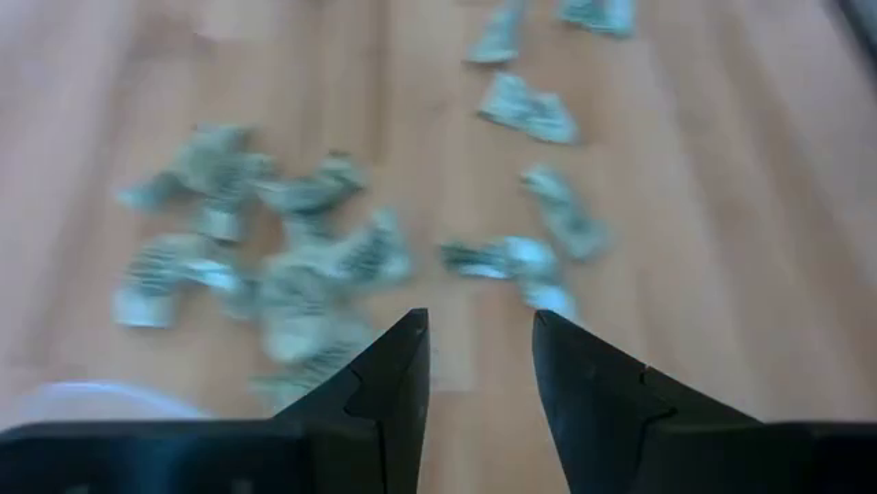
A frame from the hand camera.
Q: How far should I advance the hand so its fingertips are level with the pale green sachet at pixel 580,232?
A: 0.13 m.
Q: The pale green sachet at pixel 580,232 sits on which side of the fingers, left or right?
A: Right.
